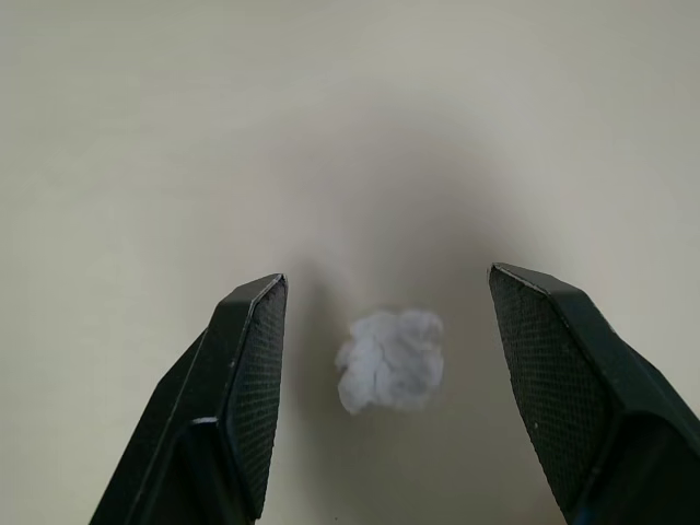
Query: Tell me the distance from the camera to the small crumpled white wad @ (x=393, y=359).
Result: ~12.3 centimeters
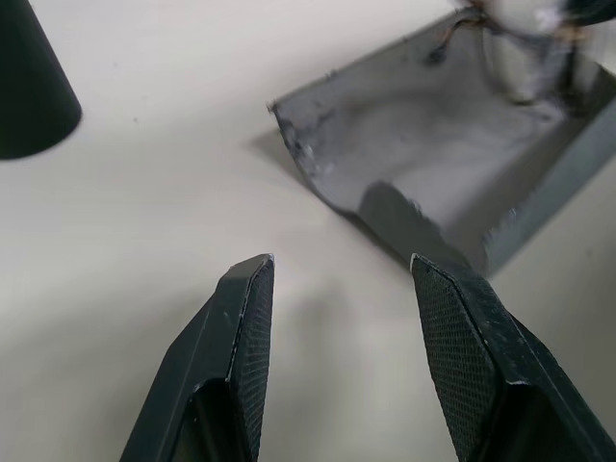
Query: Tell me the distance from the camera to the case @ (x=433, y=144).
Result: ~20.1 centimeters
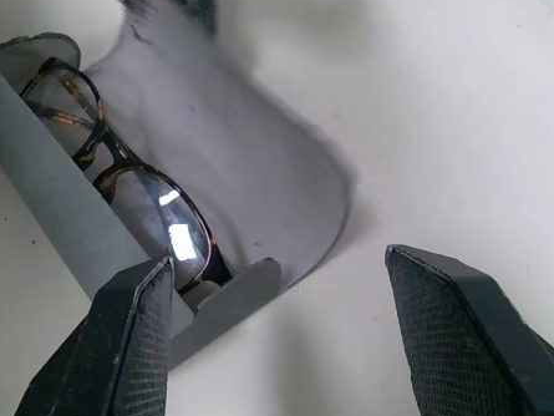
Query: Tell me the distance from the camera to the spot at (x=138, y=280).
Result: ~7.8 centimeters
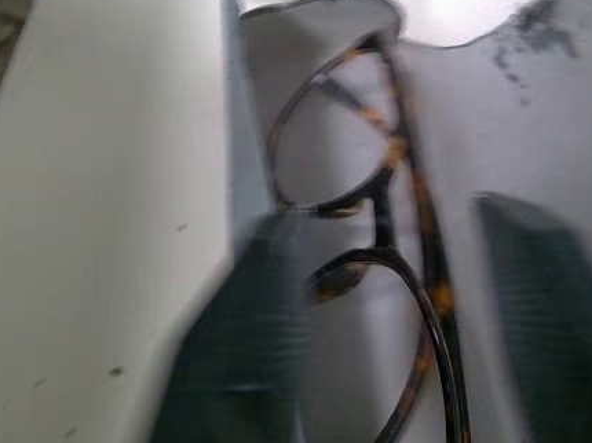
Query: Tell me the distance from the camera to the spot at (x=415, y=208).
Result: ~16.3 centimeters
